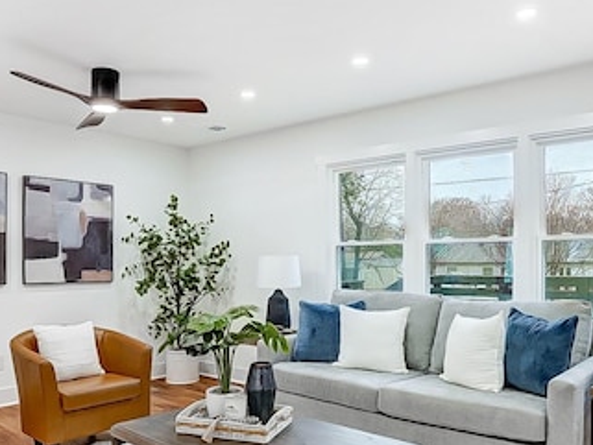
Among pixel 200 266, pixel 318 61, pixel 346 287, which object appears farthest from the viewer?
pixel 200 266

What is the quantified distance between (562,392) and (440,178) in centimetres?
221

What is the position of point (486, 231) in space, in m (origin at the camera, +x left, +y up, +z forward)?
(-1.48, -0.08, 4.13)

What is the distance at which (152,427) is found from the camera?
8.67 feet

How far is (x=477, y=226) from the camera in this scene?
13.7ft

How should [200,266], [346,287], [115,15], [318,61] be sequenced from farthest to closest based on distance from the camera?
[200,266] > [346,287] > [318,61] > [115,15]

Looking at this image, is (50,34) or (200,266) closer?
(50,34)

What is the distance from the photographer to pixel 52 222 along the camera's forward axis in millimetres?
5174

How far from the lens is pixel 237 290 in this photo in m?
5.86

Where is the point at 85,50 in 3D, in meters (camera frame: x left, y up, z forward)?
(1.29, 1.05, 3.46)

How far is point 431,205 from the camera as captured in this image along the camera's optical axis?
446cm

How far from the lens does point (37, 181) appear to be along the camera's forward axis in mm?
5095

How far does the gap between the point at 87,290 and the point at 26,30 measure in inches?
114

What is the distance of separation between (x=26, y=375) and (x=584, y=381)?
11.0ft

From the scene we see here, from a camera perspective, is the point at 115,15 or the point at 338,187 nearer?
the point at 115,15

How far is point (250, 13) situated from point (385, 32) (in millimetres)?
793

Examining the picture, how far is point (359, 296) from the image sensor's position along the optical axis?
14.2 feet

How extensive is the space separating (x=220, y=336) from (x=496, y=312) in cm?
191

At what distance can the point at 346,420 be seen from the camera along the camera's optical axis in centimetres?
347

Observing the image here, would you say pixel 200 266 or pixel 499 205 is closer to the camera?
pixel 499 205

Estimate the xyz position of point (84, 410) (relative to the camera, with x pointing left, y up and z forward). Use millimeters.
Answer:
(1388, -1244, 3527)

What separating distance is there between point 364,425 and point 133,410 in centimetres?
166

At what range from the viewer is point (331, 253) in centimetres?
501
